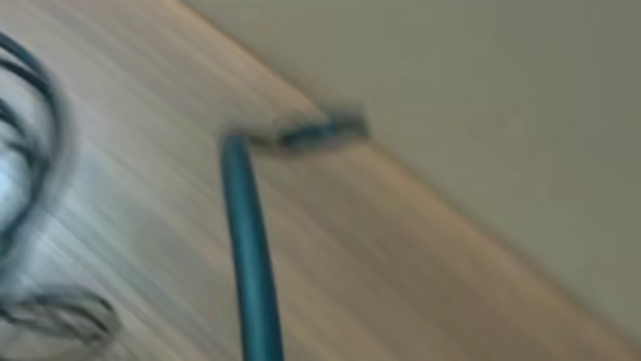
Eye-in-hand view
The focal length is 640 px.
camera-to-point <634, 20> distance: 36.6 cm
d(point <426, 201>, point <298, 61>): 15.6 cm
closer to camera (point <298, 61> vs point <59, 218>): Point <59, 218>
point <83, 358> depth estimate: 37.2 cm
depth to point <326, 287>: 44.6 cm
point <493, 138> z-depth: 46.4 cm
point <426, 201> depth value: 51.6 cm
